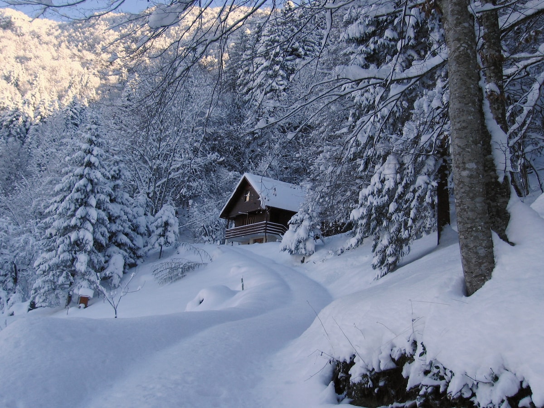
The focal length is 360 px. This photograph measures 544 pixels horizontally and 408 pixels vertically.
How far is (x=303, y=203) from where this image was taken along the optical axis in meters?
18.6

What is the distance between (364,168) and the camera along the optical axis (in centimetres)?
1304

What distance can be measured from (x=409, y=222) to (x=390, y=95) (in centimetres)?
579

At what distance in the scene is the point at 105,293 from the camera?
400 inches

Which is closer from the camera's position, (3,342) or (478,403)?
(478,403)

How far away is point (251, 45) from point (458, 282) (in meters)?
3.66

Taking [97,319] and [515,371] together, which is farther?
[97,319]

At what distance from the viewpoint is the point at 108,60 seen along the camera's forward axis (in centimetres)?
385

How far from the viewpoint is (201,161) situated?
27.9 meters

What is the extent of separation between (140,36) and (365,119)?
3146 millimetres

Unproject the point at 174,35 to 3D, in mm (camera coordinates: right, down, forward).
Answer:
(-1142, -1975, 4238)

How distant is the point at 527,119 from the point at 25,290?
30.8 m

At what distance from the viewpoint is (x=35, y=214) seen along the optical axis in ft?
88.9

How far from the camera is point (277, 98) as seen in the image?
631cm

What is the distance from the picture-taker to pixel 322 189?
855 centimetres

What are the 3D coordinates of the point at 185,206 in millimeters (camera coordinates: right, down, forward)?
(-8868, 256, 37219)

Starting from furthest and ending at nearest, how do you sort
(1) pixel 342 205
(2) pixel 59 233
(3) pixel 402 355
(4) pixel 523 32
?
(2) pixel 59 233, (1) pixel 342 205, (4) pixel 523 32, (3) pixel 402 355

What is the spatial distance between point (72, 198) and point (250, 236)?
13.9 metres

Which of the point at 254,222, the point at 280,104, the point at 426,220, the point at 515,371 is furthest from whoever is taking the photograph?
the point at 254,222

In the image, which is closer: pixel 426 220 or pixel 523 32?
pixel 523 32

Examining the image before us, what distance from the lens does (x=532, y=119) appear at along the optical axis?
21.4ft

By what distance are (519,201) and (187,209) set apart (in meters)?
34.4

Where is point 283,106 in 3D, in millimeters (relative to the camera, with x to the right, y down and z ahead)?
(148, -1296, 4832)
